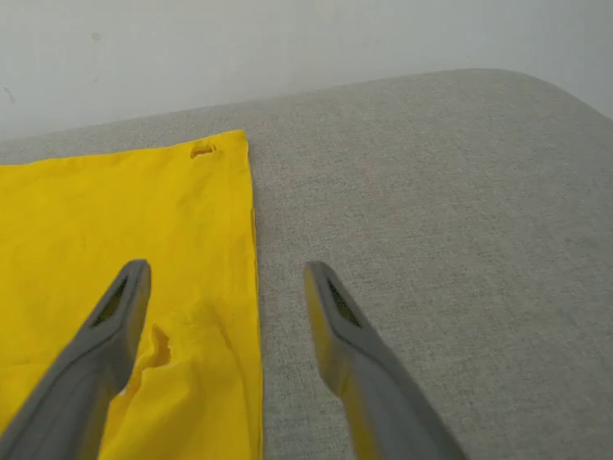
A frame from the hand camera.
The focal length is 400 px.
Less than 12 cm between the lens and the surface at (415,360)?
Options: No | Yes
No
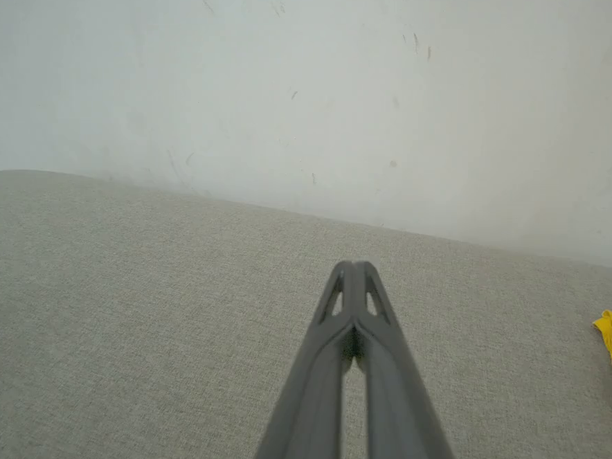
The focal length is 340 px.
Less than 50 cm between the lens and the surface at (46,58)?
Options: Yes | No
No
